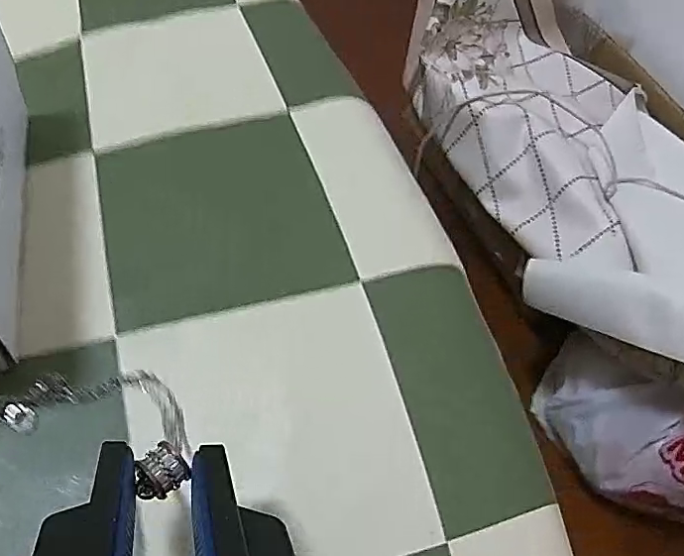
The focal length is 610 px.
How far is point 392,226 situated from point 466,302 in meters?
0.04

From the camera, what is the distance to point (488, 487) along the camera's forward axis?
0.517 ft

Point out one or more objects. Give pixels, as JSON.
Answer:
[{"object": "silver chain", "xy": [8, 416]}]

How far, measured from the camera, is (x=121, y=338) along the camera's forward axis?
0.560 feet

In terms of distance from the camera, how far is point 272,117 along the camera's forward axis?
22.6 cm

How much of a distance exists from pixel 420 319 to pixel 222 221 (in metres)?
0.07

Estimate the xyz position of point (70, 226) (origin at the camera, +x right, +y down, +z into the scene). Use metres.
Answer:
(-0.091, -0.018, 0.192)

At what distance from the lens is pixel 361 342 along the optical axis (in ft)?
0.58

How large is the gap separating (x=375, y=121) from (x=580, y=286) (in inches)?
13.18

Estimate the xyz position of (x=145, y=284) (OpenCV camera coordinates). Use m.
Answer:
(-0.060, 0.002, 0.182)

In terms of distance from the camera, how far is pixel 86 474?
0.15m

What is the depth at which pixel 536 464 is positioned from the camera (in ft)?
0.54

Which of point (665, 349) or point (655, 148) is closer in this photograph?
point (665, 349)

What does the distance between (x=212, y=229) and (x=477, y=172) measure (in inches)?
18.39

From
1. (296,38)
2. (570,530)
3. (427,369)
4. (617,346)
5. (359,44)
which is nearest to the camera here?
(427,369)

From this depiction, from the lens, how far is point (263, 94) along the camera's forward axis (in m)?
0.23

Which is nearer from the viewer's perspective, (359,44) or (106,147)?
(106,147)

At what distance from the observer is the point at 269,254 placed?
7.55 inches
